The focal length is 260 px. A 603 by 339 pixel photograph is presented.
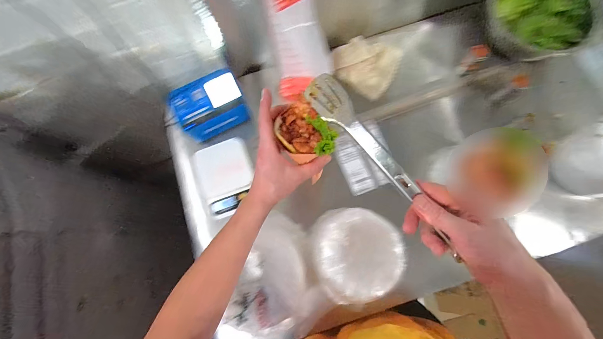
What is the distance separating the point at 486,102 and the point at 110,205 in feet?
3.35

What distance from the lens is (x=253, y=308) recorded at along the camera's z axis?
508mm

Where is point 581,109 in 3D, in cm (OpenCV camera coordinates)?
(68.9, -14.6, 63.6)

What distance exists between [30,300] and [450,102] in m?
1.04

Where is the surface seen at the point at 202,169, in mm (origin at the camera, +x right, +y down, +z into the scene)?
(-269, 1, 705)

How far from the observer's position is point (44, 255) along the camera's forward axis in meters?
0.48

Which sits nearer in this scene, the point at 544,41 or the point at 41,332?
the point at 41,332

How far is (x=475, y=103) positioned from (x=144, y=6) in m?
0.84

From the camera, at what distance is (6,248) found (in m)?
0.42

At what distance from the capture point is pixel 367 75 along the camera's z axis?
2.318 ft

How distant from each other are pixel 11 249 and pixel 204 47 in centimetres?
52.6

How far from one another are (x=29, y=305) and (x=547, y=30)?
1.26m

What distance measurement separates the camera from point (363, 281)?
20.00 inches

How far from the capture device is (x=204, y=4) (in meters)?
0.52

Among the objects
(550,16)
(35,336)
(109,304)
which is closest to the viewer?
(35,336)

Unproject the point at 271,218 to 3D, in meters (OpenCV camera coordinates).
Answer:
(-0.065, 0.107, 0.570)

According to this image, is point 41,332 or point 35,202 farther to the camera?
point 35,202

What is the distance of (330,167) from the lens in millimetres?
725

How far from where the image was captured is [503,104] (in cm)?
69.5

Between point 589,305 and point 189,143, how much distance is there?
156.1 cm

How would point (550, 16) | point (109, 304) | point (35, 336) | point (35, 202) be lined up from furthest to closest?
point (550, 16), point (109, 304), point (35, 202), point (35, 336)

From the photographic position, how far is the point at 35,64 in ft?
1.76

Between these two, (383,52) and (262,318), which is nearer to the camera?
(262,318)
